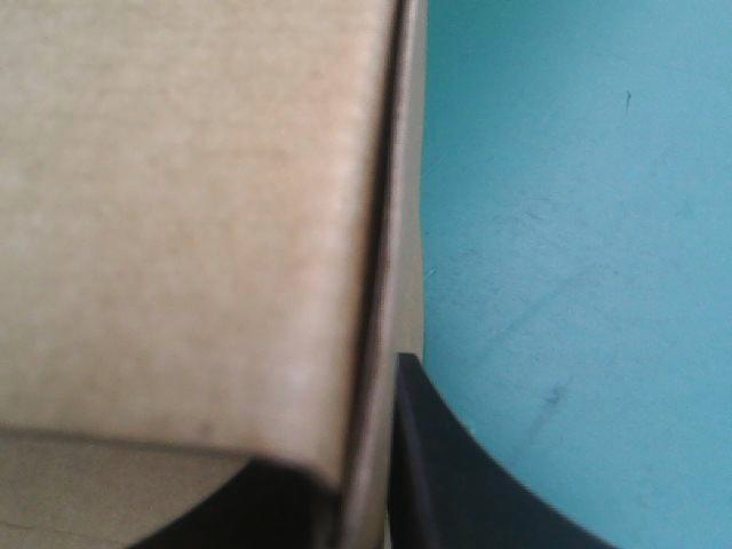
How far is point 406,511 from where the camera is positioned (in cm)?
7.8

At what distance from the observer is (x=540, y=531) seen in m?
0.063

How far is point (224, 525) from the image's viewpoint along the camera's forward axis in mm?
62

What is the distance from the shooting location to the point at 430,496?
7.0 cm

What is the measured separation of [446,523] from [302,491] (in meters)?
0.018

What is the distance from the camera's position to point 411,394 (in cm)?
9.9

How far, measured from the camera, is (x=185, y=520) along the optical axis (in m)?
0.064

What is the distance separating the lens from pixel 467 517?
6.5 cm

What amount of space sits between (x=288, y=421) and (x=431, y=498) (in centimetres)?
2.2

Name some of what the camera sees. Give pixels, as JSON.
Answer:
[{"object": "board", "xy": [184, 229]}]

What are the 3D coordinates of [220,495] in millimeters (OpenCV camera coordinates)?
(-18, 30, 70)

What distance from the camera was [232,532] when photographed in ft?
0.199

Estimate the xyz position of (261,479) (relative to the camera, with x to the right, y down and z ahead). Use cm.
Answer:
(-1.3, 3.0, 7.4)
